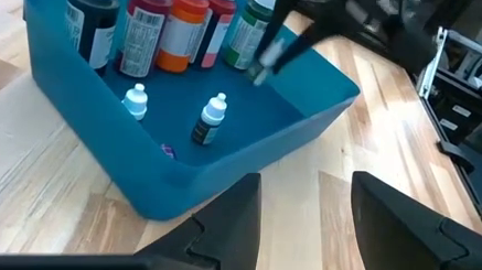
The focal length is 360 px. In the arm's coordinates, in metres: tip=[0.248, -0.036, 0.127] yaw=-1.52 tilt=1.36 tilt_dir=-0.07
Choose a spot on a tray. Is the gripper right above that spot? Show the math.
Tray: at (280, 114)
Where the gripper would land: below the image
Offset right in the image ≈ 0.057 m
Offset up in the image ≈ 0.264 m
Image right, in the arm's axes = (cos(yaw), sin(yaw)) = (cos(-1.52), sin(-1.52)) = (0.051, -0.999)
Image up, in the arm's axes = (-sin(yaw), cos(yaw)) = (0.999, 0.051)
Move = offset right * image right + offset up * image up = 0.057 * (0.051, -0.999) + 0.264 * (0.999, 0.051) = (0.267, -0.043) m
Goal = tip + move = (0.248, -0.036) + (0.267, -0.043) = (0.515, -0.079) m
Distance to move = sqrt(0.267^2 + (-0.043)^2) = 0.270 m
Lined up (within 0.02 m)? 0.270 >= 0.02, so no
